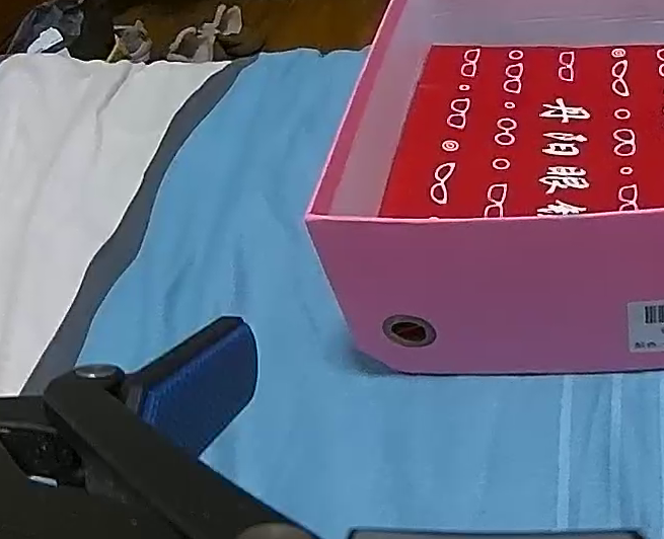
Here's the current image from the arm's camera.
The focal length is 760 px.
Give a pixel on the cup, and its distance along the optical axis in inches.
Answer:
I can't see the cup here.
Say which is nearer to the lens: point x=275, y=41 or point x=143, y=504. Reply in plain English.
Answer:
Of point x=275, y=41 and point x=143, y=504, the shallower in depth is point x=143, y=504.
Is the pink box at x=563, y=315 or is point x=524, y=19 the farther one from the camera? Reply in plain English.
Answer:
Depth comparison of the pink box at x=563, y=315 and point x=524, y=19: the farther is point x=524, y=19.
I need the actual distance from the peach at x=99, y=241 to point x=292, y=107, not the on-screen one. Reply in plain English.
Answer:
I don't see any peach in this image.
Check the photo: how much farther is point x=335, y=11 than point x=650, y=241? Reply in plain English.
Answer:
The front-to-back separation from point x=650, y=241 back to point x=335, y=11 is 54.6 in.
